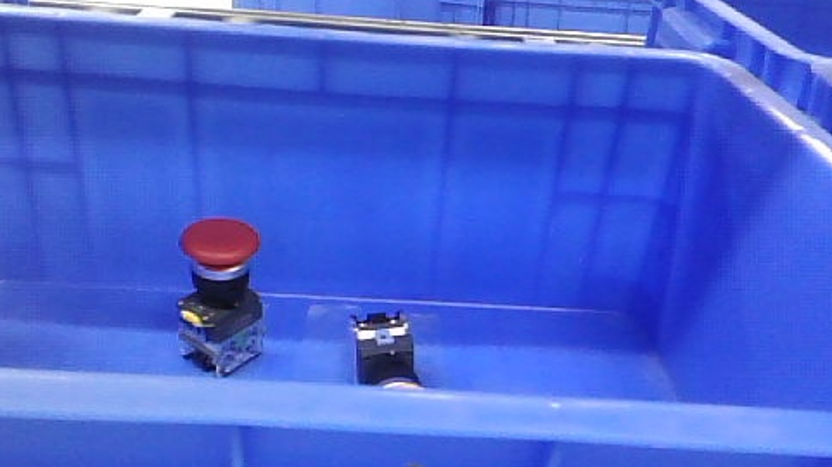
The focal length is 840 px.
Check whether the width of the red button is under 57 millimetres.
yes
